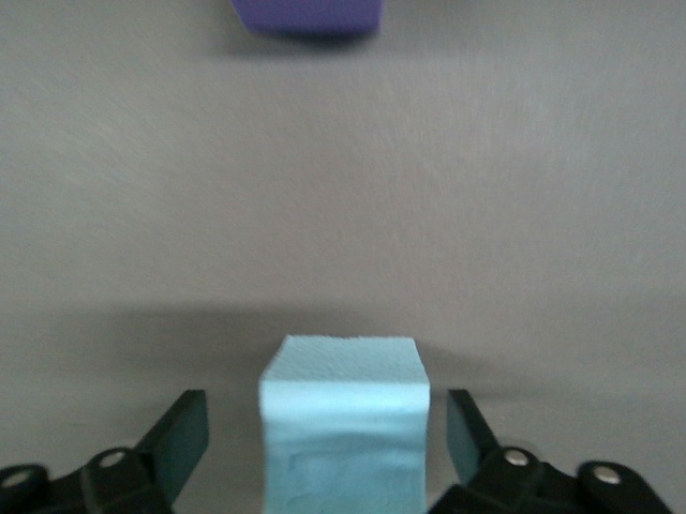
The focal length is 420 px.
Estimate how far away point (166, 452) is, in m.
0.120
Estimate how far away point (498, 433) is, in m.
0.203
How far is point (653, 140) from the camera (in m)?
0.190
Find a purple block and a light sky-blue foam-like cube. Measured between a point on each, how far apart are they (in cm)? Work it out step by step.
Purple block: at (282, 16), depth ~ 17.6 cm
Light sky-blue foam-like cube: at (344, 402), depth ~ 14.6 cm
Offset in the image plane ~ 15.7 cm
Depth offset = 17.6 - 14.6 = 3.0 cm
Straight-line distance = sqrt(offset in the image plane**2 + depth offset**2) = sqrt(15.7**2 + 3.0**2) = 16.0 cm
